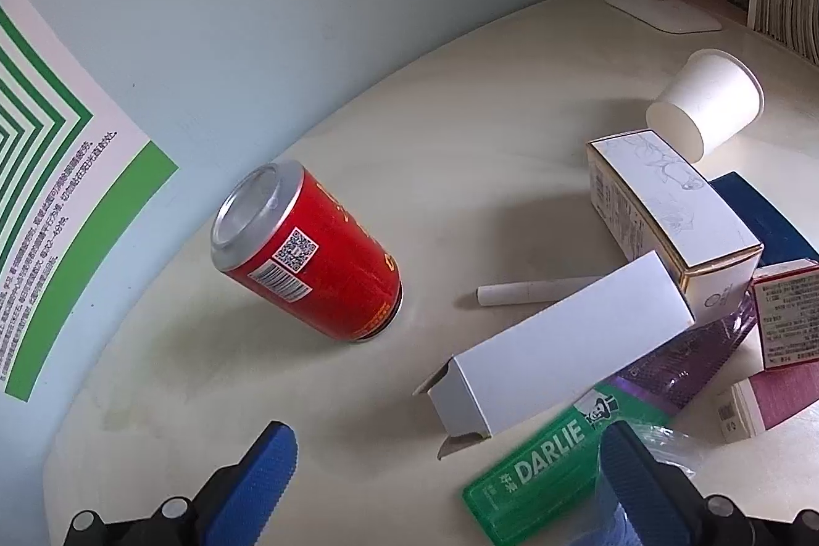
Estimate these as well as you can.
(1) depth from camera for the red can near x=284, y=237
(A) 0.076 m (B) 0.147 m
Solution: B
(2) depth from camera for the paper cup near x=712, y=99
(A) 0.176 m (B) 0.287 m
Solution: A
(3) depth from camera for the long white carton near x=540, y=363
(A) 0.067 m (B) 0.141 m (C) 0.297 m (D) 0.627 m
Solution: B
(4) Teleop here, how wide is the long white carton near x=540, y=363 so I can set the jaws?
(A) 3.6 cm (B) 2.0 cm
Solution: A
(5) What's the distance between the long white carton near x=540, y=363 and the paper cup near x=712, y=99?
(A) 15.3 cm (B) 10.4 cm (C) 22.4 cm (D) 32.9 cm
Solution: C
